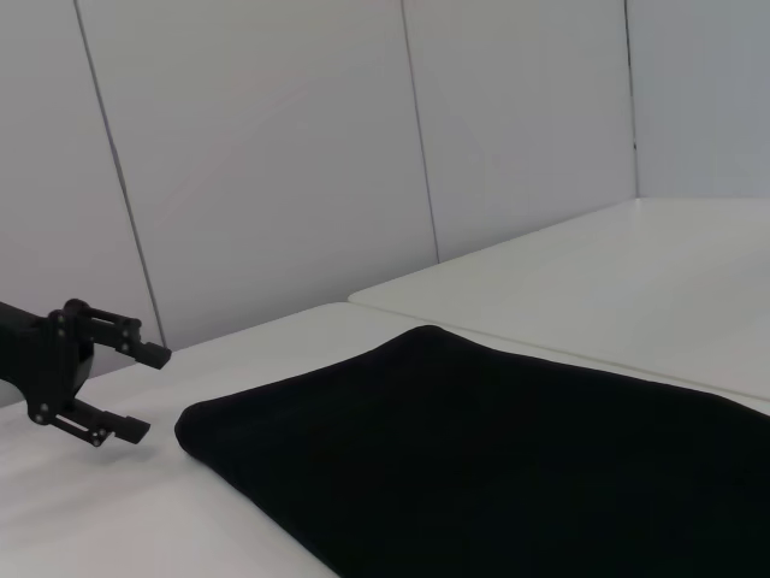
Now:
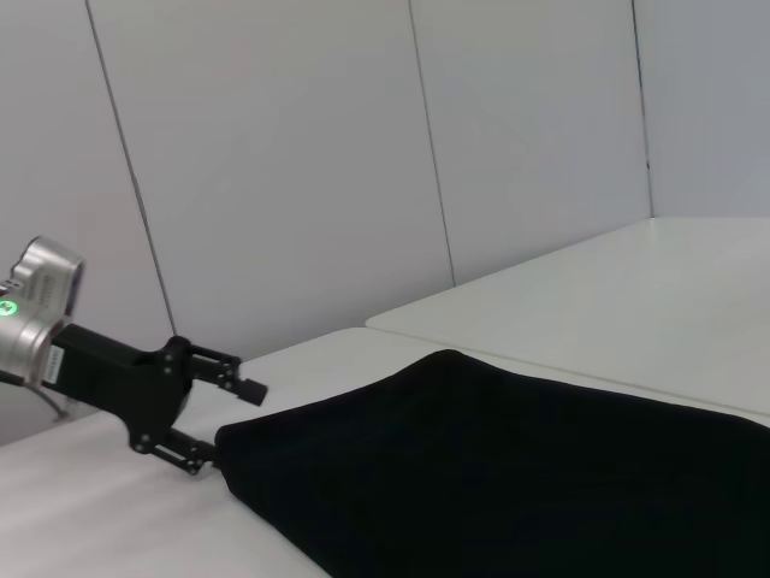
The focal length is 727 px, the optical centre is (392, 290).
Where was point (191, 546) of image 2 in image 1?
[162, 518]
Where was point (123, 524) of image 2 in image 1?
[93, 496]
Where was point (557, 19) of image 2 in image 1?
out of view
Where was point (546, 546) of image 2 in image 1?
[521, 521]
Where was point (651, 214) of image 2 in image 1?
[637, 194]
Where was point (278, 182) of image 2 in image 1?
[260, 153]
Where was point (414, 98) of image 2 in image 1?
[400, 70]
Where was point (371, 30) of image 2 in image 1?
out of view
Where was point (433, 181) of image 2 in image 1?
[419, 156]
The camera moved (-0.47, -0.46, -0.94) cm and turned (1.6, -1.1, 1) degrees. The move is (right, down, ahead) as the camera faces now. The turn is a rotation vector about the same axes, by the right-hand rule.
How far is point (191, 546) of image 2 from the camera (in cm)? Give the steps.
Same point in image 1: (162, 518)
Lens distortion: small
Without the rotation = (162, 518) rotated by (-1.6, 1.1, -1) degrees = (179, 543)
Parallax in x = 179 - 191 = -12 px
Pixels from centre = 179 - 392 = -213 px
Depth = (focal length * move right - pixels from centre * move ahead) / parallax = (727 * (-0.47) - (-213) * (-0.94)) / (-12) = (-341.69 - 200.22) / (-12) = -541.91 / (-12) = 45.2 cm
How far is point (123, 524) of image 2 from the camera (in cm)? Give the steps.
Same point in image 1: (93, 496)
Lens distortion: small
Without the rotation = (93, 496) rotated by (-1.6, 1.1, -1) degrees = (111, 522)
Parallax in x = 111 - 123 = -12 px
Pixels from centre = 111 - 392 = -281 px
Depth = (focal length * move right - pixels from centre * move ahead) / parallax = (727 * (-0.47) - (-281) * (-0.94)) / (-12) = (-341.69 - 264.14) / (-12) = -605.83 / (-12) = 50.5 cm
